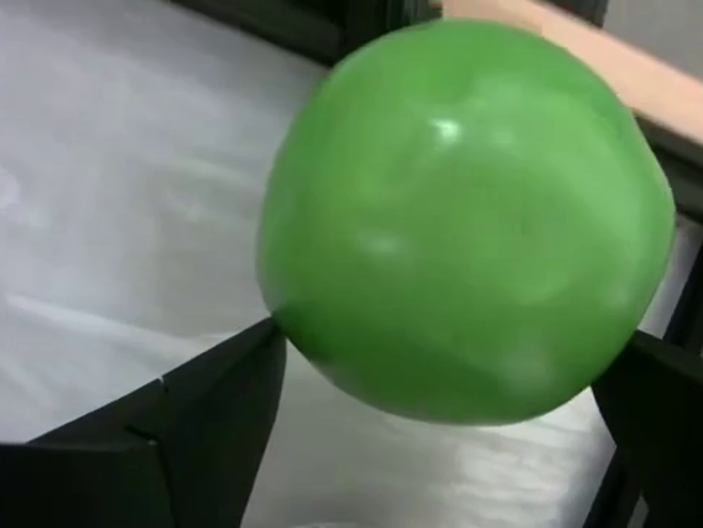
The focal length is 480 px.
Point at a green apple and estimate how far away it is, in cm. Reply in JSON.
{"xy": [465, 220], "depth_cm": 7.3}
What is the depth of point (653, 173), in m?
0.081
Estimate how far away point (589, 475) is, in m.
0.190
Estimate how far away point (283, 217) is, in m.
0.081
